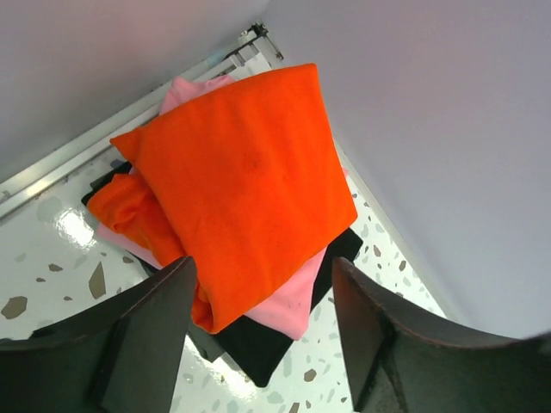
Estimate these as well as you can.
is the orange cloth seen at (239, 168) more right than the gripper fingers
nope
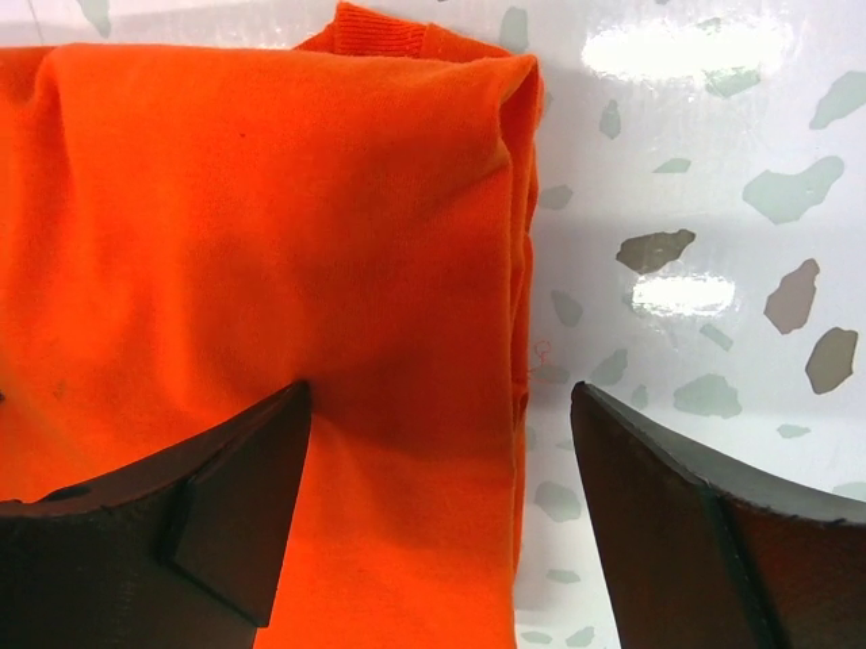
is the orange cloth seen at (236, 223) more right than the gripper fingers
nope
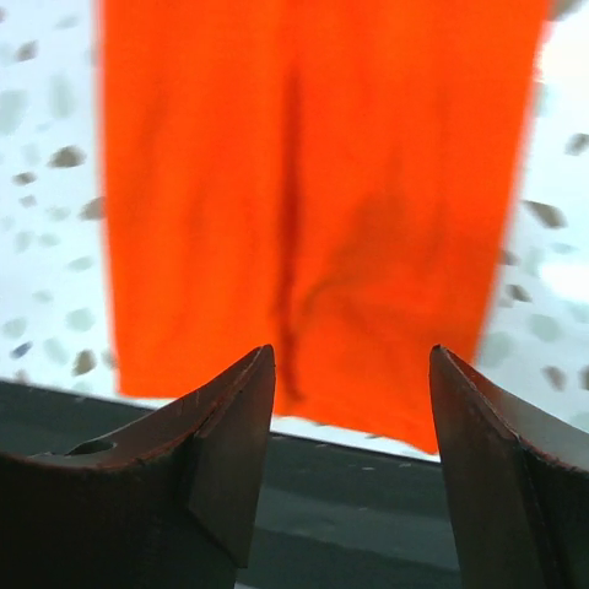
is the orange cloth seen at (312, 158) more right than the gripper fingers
nope
